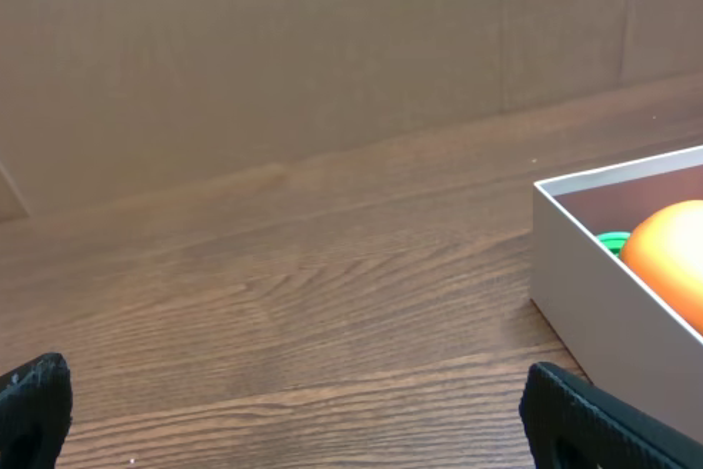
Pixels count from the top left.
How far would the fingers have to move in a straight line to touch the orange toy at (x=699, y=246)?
21.7 cm.
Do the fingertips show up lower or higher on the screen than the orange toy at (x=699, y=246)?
Lower.
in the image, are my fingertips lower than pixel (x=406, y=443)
No.
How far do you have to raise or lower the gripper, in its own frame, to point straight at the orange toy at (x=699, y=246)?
Down by 3.4 cm.
